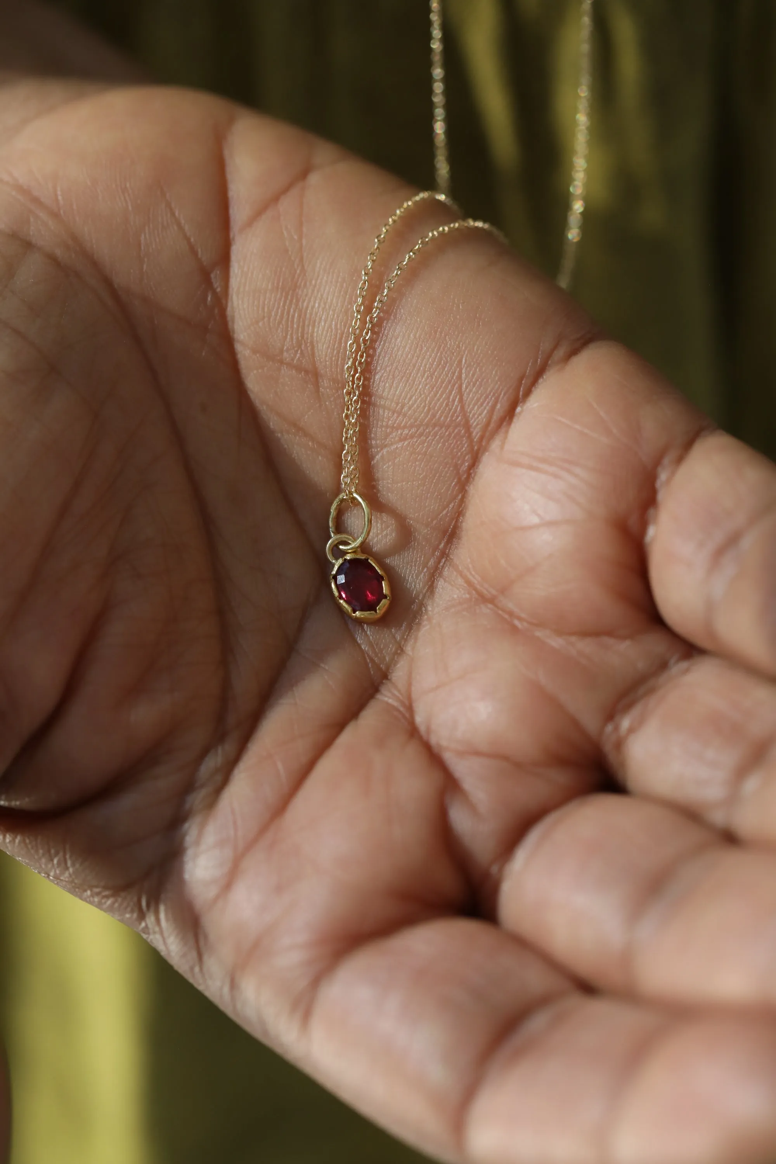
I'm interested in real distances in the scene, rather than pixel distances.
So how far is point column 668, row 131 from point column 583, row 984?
14.3 centimeters.
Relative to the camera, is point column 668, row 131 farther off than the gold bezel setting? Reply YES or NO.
YES.
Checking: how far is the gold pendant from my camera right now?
18.3 centimeters.
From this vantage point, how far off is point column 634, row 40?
25.0 centimeters.
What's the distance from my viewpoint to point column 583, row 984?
15.3 centimeters.
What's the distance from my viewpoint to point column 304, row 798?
16.8 centimeters.
